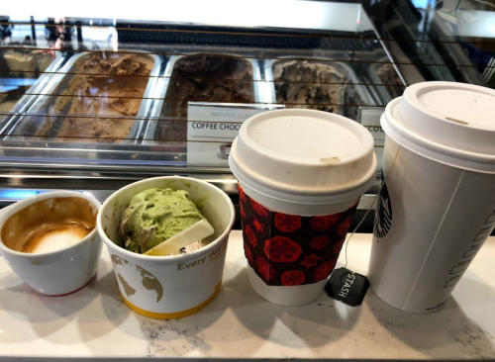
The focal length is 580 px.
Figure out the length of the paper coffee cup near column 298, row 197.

13.1 cm

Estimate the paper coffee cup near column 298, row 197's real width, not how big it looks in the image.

7.8 cm

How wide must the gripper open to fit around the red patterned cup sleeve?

7.0 cm

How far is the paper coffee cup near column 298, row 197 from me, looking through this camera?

36.7 cm

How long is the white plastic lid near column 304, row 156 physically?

9.4 cm

